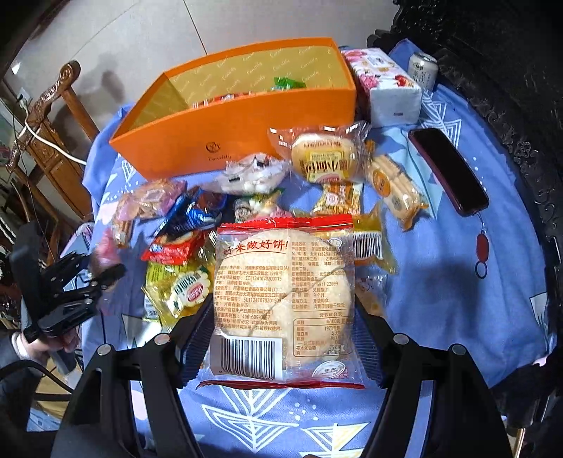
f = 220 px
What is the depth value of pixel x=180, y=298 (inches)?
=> 7.4in
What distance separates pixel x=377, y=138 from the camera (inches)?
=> 10.9in
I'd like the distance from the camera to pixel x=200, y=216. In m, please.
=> 0.220m
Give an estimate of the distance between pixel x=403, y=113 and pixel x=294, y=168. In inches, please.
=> 8.2in
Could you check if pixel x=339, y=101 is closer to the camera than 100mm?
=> no
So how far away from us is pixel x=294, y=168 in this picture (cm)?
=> 23.4cm
